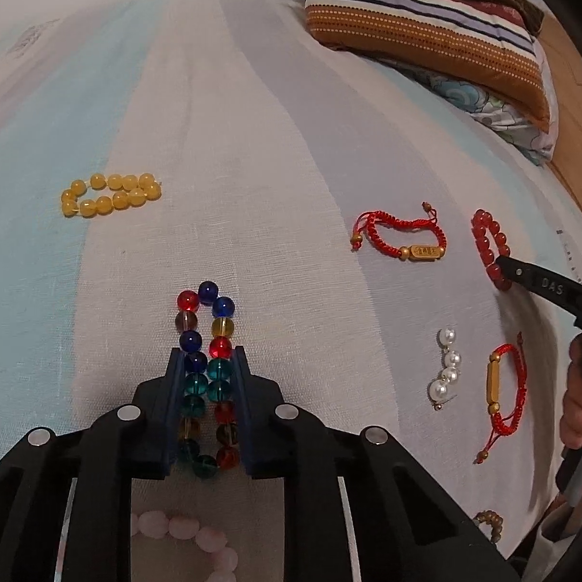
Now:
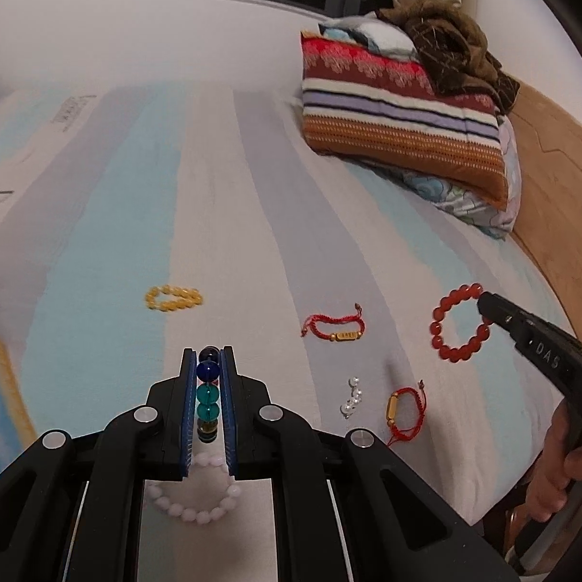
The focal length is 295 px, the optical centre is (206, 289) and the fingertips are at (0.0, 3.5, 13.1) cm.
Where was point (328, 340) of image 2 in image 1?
[397, 259]
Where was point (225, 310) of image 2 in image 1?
[207, 209]
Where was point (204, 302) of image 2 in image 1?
[163, 194]
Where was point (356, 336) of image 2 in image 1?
[437, 253]
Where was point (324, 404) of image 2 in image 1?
[401, 375]
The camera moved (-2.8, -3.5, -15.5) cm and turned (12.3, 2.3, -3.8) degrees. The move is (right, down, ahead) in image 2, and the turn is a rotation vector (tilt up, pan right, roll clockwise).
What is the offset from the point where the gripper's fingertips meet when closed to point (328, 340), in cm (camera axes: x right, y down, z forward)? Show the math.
Same point in image 1: (397, 259)
Lens distortion: too large to triangulate
Estimated depth ~ 31.0 cm
Right of the camera ~ 13.8 cm
Down from the camera ~ 5.8 cm
Offset = (right, down, depth) - fingertips = (13.8, 5.8, 31.0) - (0.0, 3.5, 13.1) = (13.8, 2.3, 17.9) cm
Between the fingers? no
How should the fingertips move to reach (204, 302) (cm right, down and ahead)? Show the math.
Same point in image 1: (163, 194)
Lens distortion: small
Without the rotation = (163, 194) rotated by (-12.3, -2.3, 3.8) degrees = (157, 257)
Disparity in x = 157 - 204 = -47 px
Pixels from centre = 157 - 206 = -49 px
Depth = (focal length * move right - pixels from centre * move ahead) / disparity = (295 * (-2.8) - (-49) * (-15.5)) / (-47) = (-826 - 759.5) / (-47) = -1585.5 / (-47) = 33.7 cm
Right of the camera = (x - centre x) * depth / focal length = (204 - 206) * 33.7 / 295 = -0.2 cm
Down from the camera = (y - centre y) * depth / focal length = (302 - 289) * 33.7 / 295 = 1.5 cm
Offset = (right, down, depth) - fingertips = (-0.2, 1.5, 33.7) - (0.0, 3.5, 13.1) = (-0.2, -2.0, 20.6) cm
Between the fingers? no
